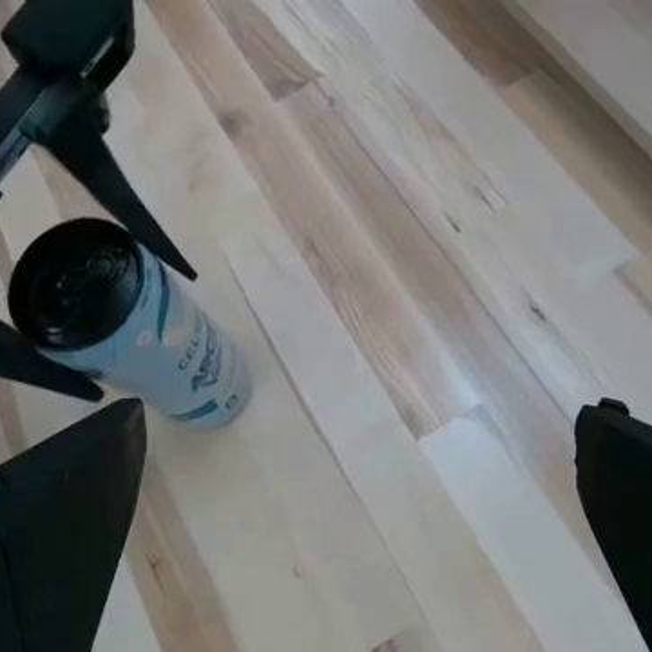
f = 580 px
1. Width across the canned beverage located at <104, 310>, please. [inches] Return JSON.
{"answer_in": 1.9}
